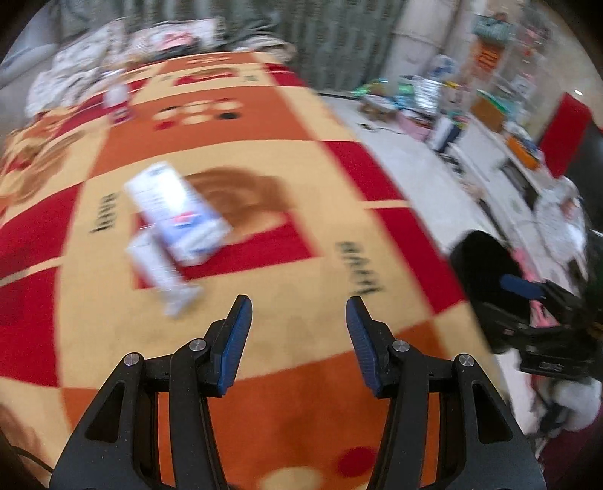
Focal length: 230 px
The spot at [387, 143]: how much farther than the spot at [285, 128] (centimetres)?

106.3 cm

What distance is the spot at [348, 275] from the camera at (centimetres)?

19.3 cm

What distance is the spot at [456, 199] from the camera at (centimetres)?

119.5 cm

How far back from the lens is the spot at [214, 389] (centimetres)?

6.2 cm

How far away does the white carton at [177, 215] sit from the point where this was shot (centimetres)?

17.7 cm

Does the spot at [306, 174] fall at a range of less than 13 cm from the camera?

no

